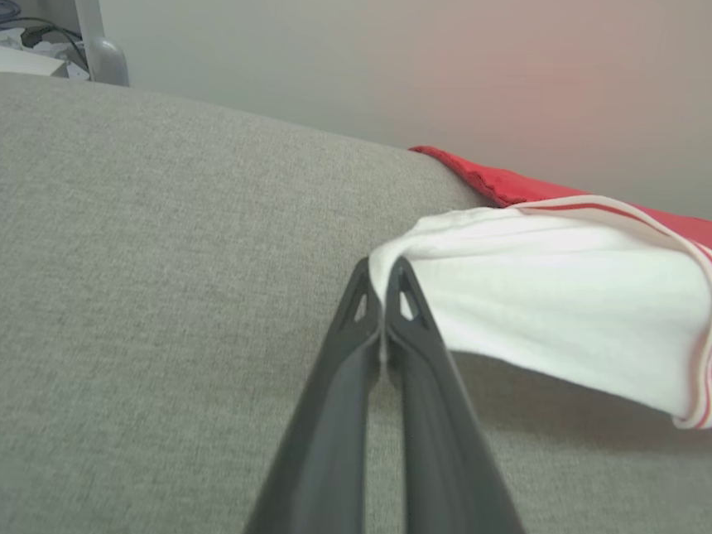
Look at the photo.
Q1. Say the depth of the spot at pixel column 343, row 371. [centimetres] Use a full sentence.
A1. From the lens, the spot at pixel column 343, row 371 is about 7.2 cm away.

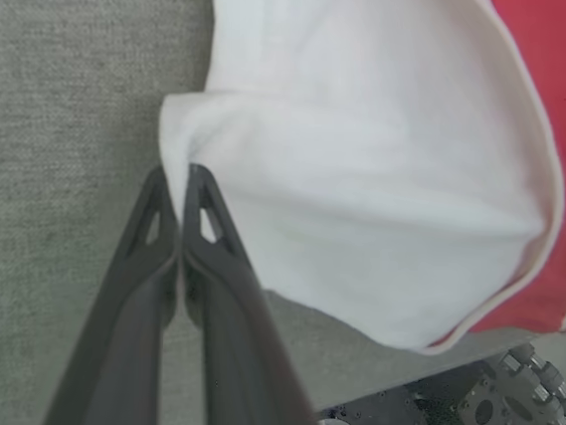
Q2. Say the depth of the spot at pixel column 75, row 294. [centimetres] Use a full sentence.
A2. From the lens, the spot at pixel column 75, row 294 is about 11.6 cm away.

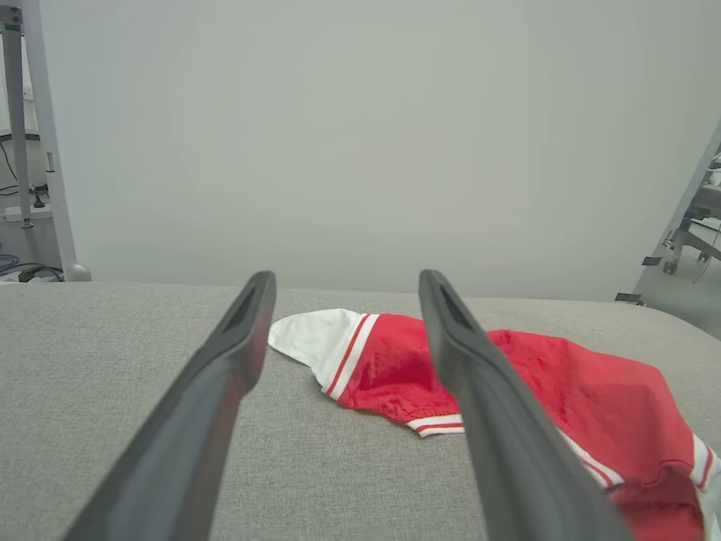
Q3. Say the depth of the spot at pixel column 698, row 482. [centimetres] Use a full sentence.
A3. From the lens, the spot at pixel column 698, row 482 is about 21.1 cm away.

